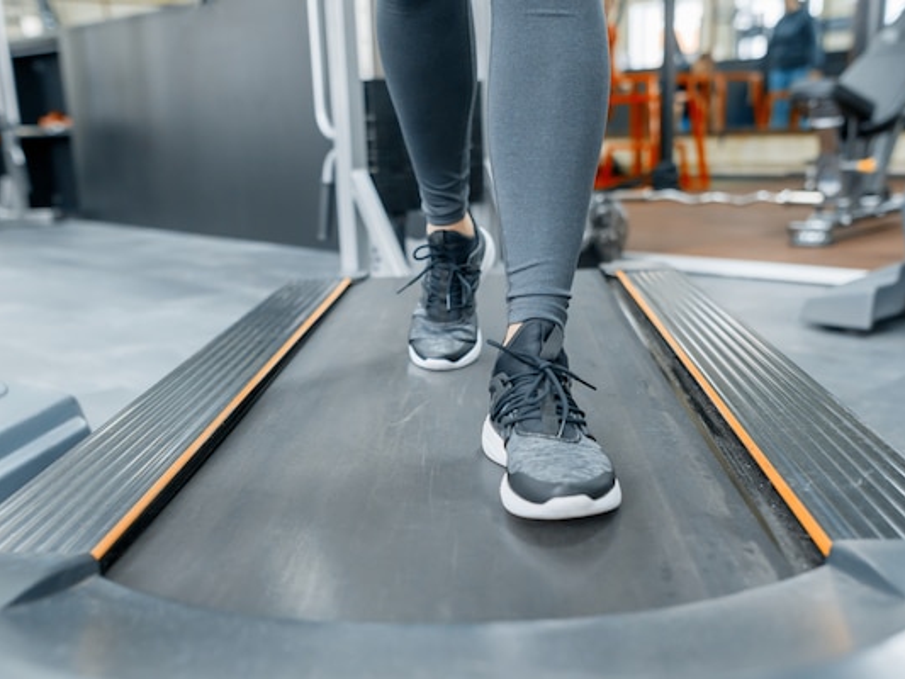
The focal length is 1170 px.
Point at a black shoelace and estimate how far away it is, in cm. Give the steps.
Pixel: (539, 391)
Edge pixels: (488, 343), (584, 413)
Span in pixels = √((584 - 488)² + (413 - 343)²) = 119 px
Physical span ≈ 10.5 cm
Distance from the camera = focal length · physical span / span in pixels = 1170 · 10.5 / 119 = 103.2 cm
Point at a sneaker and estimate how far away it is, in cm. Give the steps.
Pixel: (544, 432)
Edge pixels: (520, 328), (567, 518)
Span in pixels = √((567 - 520)² + (518 - 328)²) = 196 px
Physical span ≈ 16.8 cm
Distance from the camera = focal length · physical span / span in pixels = 1170 · 16.8 / 196 = 100.3 cm
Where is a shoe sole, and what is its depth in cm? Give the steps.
Pixel: (552, 505)
Edge pixels: (483, 450), (605, 513)
Span in pixels = √((605 - 483)² + (513 - 450)²) = 137 px
Physical span ≈ 11.1 cm
Distance from the camera = focal length · physical span / span in pixels = 1170 · 11.1 / 137 = 94.8 cm
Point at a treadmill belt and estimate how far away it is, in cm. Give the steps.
Pixel: (428, 491)
Edge pixels: (143, 532), (734, 486)
Span in pixels = √((734 - 143)² + (532 - 486)²) = 593 px
Physical span ≈ 49.9 cm
Distance from the camera = focal length · physical span / span in pixels = 1170 · 49.9 / 593 = 98.5 cm
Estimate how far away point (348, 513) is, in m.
0.97
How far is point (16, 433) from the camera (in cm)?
117.9
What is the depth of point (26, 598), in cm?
79.6
